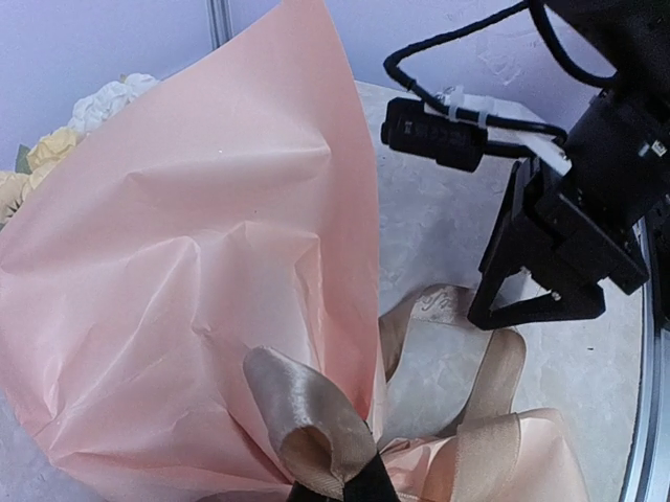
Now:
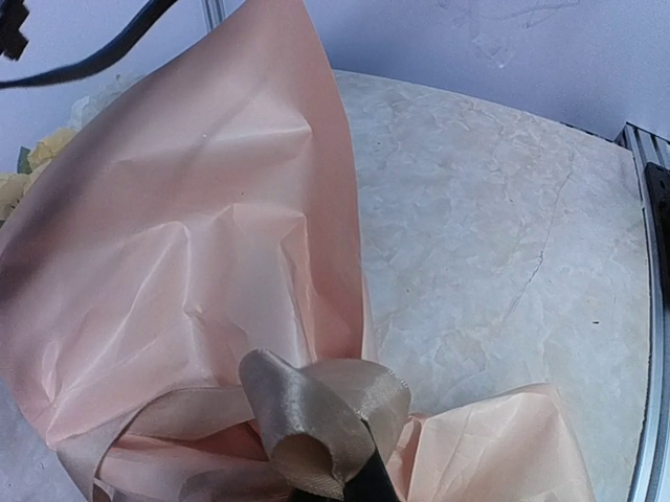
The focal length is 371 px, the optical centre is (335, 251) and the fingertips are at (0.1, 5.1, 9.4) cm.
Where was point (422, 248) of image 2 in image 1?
[426, 270]
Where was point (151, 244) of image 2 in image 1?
[159, 259]
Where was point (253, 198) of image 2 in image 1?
[267, 216]
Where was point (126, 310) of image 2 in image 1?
[132, 326]
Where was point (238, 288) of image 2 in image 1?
[248, 307]
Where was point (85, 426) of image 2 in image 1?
[89, 444]
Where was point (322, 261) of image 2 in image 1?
[335, 284]
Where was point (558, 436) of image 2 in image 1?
[559, 465]
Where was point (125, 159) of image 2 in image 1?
[134, 171]
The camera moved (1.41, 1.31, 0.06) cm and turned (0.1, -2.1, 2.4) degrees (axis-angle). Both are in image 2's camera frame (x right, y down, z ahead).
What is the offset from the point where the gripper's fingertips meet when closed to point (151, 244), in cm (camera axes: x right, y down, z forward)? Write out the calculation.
In image 1: (159, 259)
Lens distortion: too large to triangulate
Depth by eye ≈ 16.0 cm
Right of the camera ≈ -8.7 cm
Down from the camera ≈ -0.4 cm
From the fingertips = (right, down, depth) − fingertips = (-8.7, -0.4, 16.0) − (0.1, 5.1, 9.4) = (-8.8, -5.5, 6.6) cm
If I closed now, would that point be between the fingertips? no
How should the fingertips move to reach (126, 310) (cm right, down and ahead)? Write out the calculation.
In image 1: (132, 326)
Lens distortion: too large to triangulate
Depth by eye ≈ 14.9 cm
Right of the camera ≈ -9.6 cm
Down from the camera ≈ 2.7 cm
From the fingertips = (right, down, depth) − fingertips = (-9.6, 2.7, 14.9) − (0.1, 5.1, 9.4) = (-9.7, -2.4, 5.5) cm
If I closed now, would that point be between the fingertips? no
